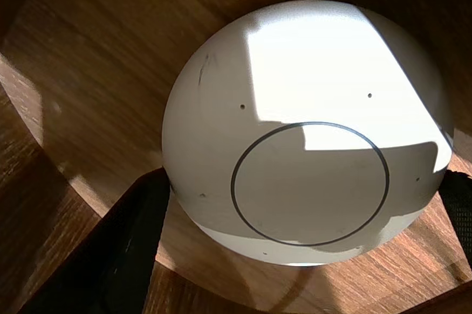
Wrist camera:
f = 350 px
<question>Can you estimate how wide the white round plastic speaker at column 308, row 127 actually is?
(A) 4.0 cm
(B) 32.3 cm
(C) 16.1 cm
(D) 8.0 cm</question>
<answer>D</answer>
